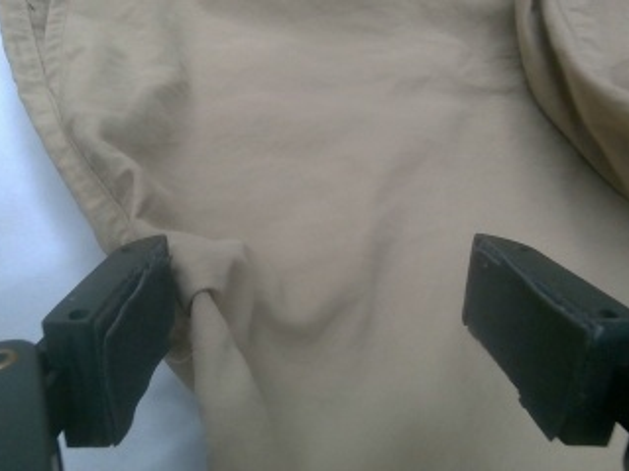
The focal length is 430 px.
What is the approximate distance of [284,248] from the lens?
0.14 m

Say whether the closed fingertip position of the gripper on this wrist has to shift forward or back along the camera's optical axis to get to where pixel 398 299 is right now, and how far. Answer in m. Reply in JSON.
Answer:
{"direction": "forward", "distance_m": 0.022}

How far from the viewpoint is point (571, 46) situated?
19.5 cm

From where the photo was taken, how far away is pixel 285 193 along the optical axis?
157 millimetres

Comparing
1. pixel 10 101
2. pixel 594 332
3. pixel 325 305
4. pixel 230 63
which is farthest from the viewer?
pixel 230 63

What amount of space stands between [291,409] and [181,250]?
0.05 m

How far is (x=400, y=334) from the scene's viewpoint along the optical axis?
0.13 m

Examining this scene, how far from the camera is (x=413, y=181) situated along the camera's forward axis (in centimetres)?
17.1

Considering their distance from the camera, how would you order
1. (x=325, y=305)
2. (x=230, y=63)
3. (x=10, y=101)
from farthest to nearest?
(x=230, y=63) → (x=10, y=101) → (x=325, y=305)

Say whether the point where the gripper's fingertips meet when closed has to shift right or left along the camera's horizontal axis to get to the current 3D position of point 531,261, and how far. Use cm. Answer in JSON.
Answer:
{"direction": "right", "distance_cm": 4.3}

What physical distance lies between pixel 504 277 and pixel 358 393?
47 millimetres

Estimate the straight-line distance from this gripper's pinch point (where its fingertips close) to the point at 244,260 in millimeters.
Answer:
19

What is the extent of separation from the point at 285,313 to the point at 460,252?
0.07 m

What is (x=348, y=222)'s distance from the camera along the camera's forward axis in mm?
150

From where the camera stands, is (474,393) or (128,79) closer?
(474,393)

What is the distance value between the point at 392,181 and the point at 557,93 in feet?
0.31

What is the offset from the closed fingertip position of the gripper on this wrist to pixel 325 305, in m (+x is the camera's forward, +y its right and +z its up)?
(0.010, 0.003, -0.012)

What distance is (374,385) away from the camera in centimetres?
11.3

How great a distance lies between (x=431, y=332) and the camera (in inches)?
5.13

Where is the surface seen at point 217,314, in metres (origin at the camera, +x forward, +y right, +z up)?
(0.096, -0.022, -0.018)

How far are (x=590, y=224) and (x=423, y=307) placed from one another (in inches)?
3.56

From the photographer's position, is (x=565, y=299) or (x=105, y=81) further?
(x=105, y=81)

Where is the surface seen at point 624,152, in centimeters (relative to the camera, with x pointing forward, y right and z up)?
(18.1, 12.3, 3.3)

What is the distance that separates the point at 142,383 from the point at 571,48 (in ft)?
0.70

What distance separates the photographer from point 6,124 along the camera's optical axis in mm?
151

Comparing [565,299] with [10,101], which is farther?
[10,101]

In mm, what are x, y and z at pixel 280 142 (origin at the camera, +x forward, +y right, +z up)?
(169, -14, 37)
